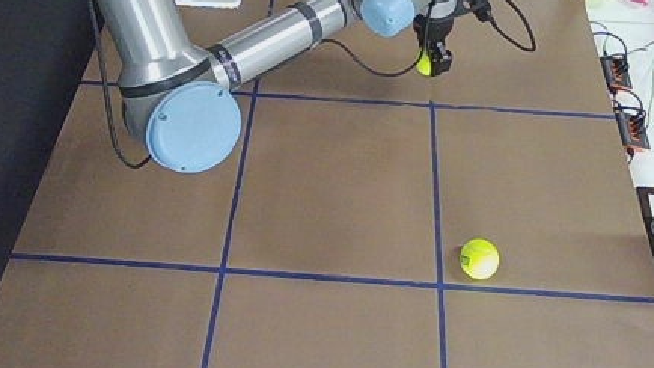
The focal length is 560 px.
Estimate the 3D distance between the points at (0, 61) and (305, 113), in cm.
61.7
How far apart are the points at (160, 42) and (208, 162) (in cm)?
15.5
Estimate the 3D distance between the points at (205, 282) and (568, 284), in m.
0.658
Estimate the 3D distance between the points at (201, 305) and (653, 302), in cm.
80.0
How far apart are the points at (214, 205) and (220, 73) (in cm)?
36.0
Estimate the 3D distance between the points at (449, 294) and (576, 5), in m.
0.839
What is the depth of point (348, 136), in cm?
119.3
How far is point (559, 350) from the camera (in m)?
0.945
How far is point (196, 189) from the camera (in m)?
1.119
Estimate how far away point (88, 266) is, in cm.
102.9
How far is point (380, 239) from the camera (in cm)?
106.0
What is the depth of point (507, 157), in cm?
116.5
